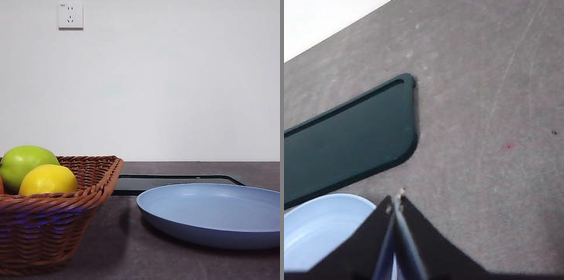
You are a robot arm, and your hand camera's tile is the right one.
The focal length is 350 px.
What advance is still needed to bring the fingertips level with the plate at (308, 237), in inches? 7.6 inches
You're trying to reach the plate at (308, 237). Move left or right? left
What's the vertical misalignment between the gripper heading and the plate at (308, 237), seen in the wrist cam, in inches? 6.0 inches down
